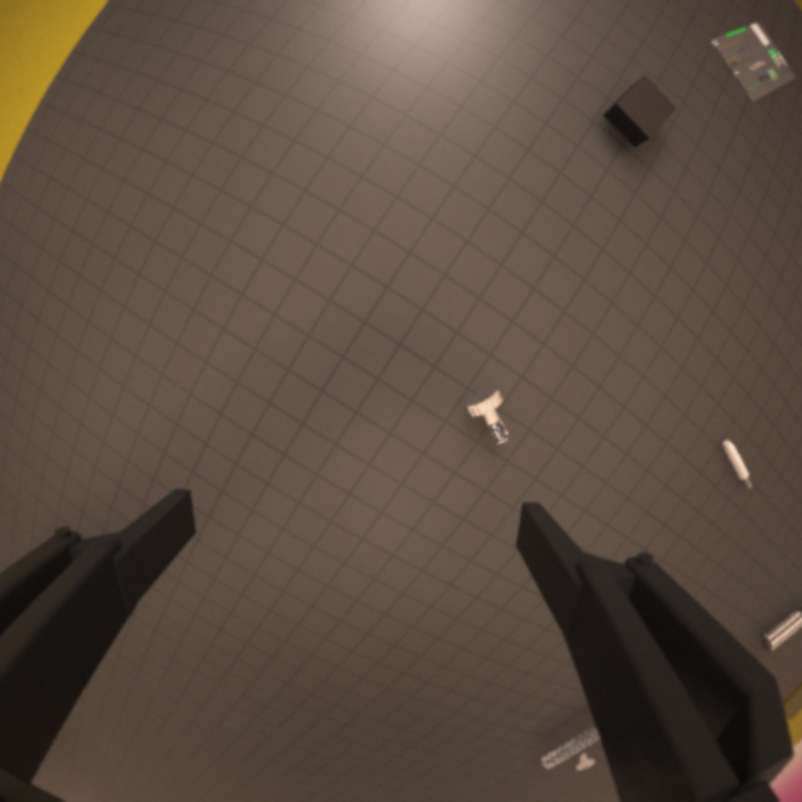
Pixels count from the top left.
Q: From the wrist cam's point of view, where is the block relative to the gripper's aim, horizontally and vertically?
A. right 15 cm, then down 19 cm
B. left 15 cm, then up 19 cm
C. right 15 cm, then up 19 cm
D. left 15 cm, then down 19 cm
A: C. right 15 cm, then up 19 cm
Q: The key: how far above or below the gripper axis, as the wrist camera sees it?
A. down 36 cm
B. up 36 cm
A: A. down 36 cm
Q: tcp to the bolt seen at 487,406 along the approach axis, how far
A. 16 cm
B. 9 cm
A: B. 9 cm
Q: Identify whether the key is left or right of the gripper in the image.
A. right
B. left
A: A. right
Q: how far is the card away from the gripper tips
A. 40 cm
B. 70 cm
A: A. 40 cm
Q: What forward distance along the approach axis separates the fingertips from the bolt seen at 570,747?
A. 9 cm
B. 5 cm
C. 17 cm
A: A. 9 cm
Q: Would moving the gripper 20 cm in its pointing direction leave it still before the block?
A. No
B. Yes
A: A. No
